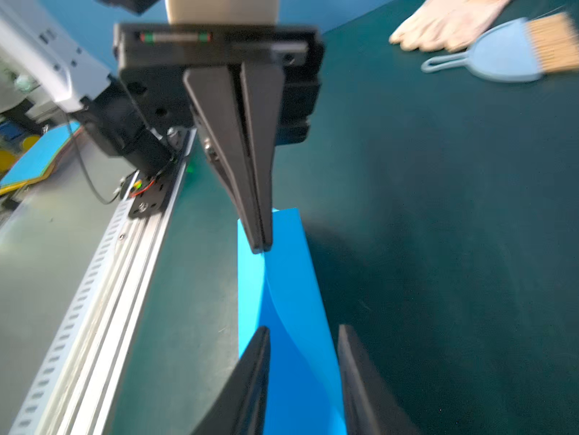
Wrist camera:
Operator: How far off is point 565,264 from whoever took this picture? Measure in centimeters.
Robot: Maybe 17.6 cm.
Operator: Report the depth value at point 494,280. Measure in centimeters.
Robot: Point 494,280 sits about 18.9 cm away.
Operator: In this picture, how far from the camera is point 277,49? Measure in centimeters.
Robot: I'd say 11.6 cm.
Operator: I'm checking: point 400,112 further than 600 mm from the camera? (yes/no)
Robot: No.
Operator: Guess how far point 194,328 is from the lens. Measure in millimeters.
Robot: 274 mm, roughly.
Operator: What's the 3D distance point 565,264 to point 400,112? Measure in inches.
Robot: About 9.3 in apart.
